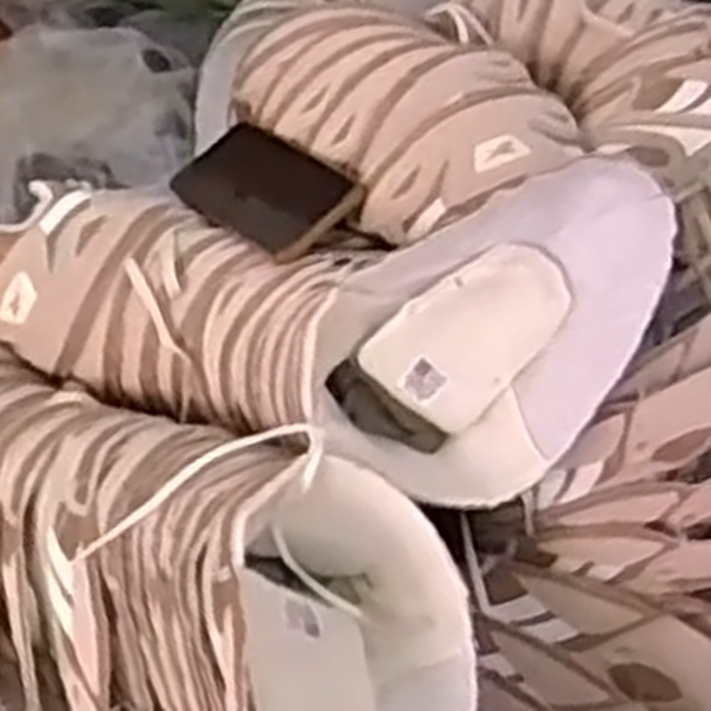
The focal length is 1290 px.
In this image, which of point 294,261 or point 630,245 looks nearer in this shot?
point 630,245

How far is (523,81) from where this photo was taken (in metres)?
0.856

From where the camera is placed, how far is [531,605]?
0.797 m

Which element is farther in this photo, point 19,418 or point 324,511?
point 19,418

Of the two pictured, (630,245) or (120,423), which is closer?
(630,245)

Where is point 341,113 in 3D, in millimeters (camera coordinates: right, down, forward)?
(-9, -163, 872)

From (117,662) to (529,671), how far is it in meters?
0.249

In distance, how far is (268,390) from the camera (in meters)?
0.797

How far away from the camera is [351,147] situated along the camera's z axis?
85.7 cm

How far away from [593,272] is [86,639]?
0.359 metres

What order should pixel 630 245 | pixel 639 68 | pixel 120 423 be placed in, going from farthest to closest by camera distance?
pixel 639 68 > pixel 120 423 > pixel 630 245

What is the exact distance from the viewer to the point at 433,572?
0.723 m

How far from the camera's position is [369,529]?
739mm

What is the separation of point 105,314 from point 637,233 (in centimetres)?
35.0

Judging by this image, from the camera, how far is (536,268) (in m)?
0.758

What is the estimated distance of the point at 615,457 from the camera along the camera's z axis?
0.786 metres

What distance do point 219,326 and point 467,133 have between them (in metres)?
0.201

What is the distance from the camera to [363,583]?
758 millimetres

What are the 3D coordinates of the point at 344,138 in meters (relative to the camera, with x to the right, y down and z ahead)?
(-0.007, -0.144, 0.861)

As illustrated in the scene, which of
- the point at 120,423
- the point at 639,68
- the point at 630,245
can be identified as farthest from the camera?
the point at 639,68

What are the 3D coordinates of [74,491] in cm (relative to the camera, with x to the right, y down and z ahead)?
(-16.2, 7.9, 75.6)

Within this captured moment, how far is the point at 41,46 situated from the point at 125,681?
973 millimetres

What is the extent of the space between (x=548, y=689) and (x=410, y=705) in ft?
0.473
